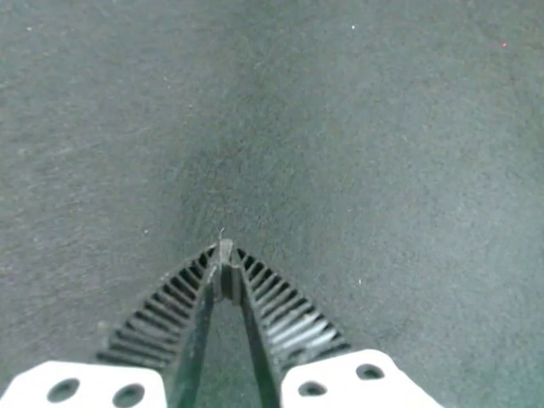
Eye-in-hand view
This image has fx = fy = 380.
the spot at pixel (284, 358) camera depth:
8.5 cm
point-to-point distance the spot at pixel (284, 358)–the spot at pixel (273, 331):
0.8 cm
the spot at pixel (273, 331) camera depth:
9.2 cm
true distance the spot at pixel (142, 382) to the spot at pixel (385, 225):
14.1 cm
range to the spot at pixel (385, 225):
18.7 cm
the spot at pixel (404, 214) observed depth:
19.0 cm
